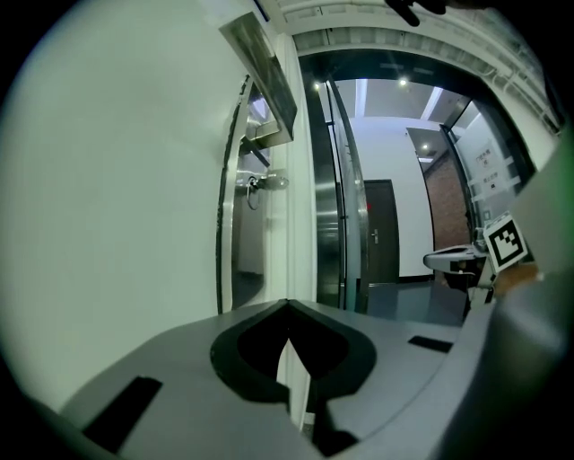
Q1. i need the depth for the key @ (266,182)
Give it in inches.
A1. 6.0 in

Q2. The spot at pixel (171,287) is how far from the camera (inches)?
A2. 2.7 in

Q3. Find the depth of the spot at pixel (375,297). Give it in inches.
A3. 79.4 in

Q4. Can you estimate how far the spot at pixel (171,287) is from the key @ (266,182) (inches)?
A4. 5.3 in

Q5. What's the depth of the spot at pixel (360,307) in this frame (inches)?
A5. 16.8 in

